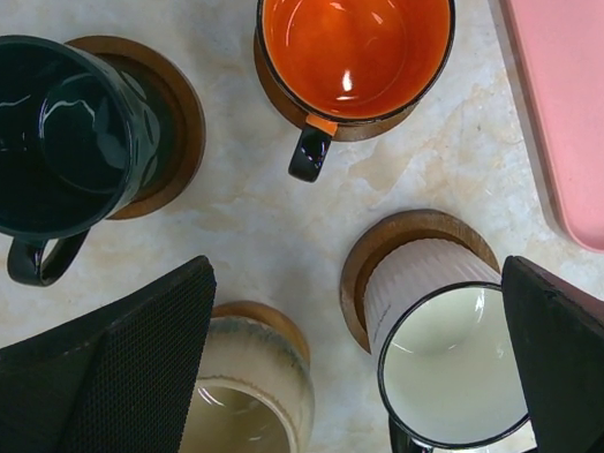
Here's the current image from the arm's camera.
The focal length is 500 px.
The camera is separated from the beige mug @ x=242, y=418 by 32.4 cm.
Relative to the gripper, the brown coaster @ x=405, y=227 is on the right.
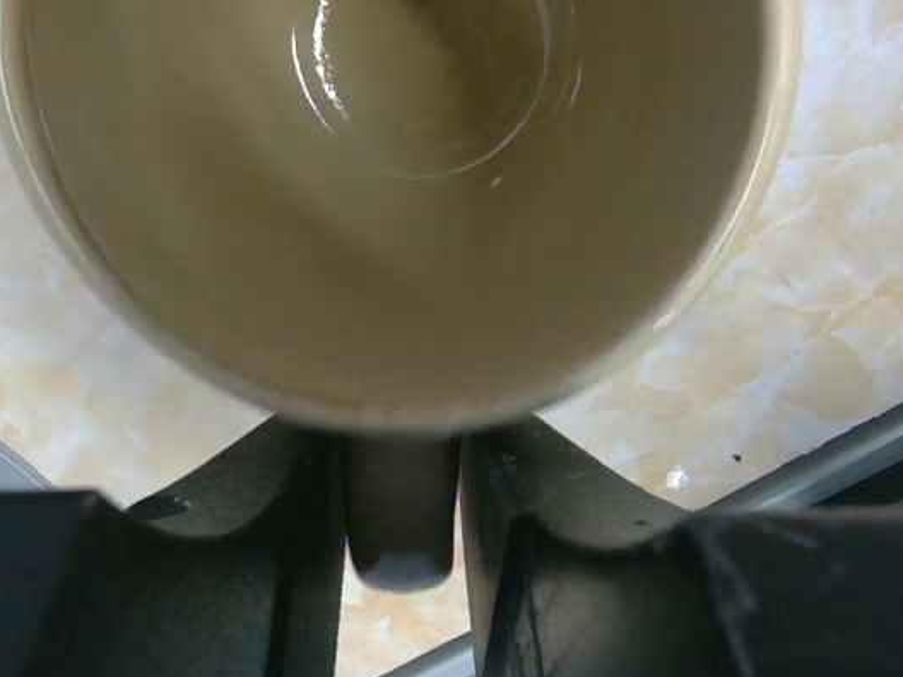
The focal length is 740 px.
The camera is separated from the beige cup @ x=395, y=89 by 15.6 cm.
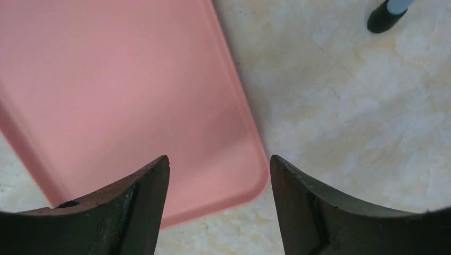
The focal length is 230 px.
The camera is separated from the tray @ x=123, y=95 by 21.1 cm.
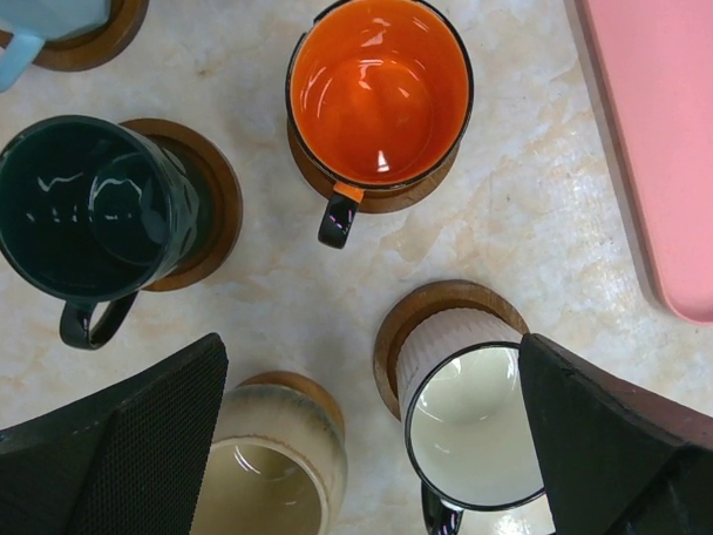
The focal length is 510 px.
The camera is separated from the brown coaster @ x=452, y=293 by 33.5 cm.
